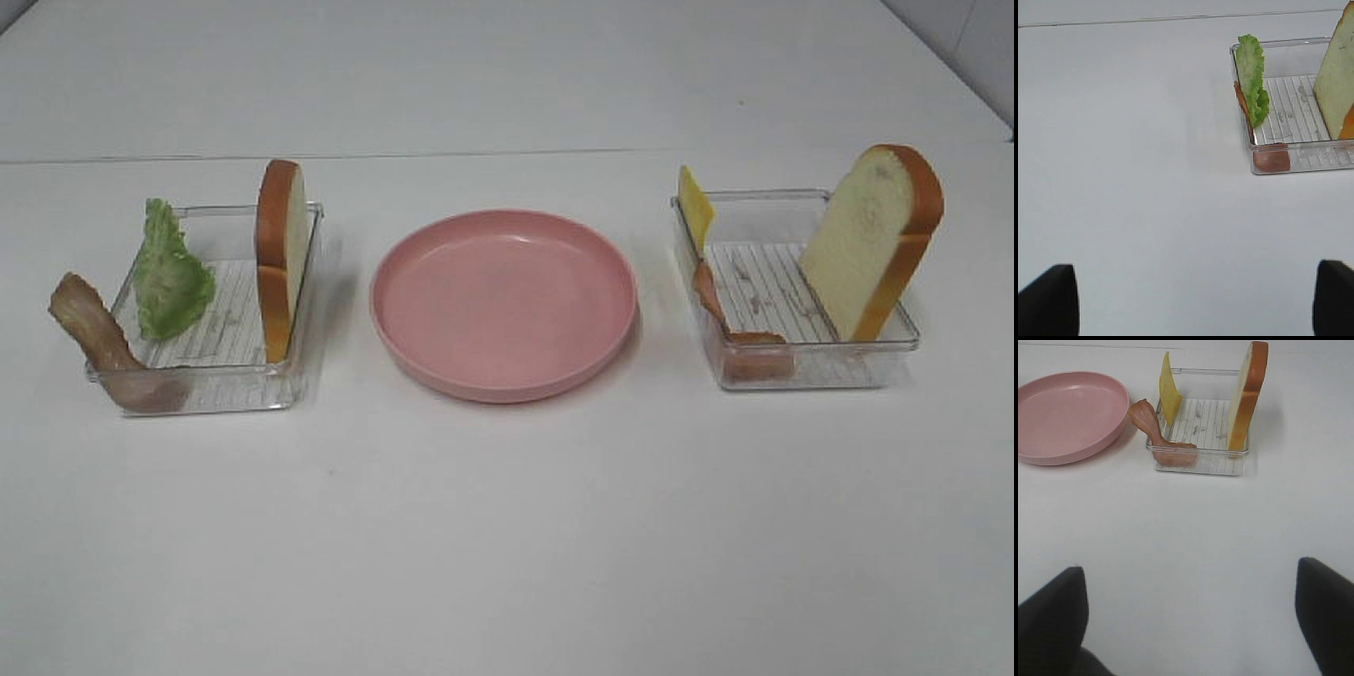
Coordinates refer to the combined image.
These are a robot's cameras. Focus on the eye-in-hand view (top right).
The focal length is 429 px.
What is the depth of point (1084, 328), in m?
0.36
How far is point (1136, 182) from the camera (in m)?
0.47
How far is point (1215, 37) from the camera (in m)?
0.65
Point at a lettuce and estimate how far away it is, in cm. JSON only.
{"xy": [1252, 76], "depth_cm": 48.3}
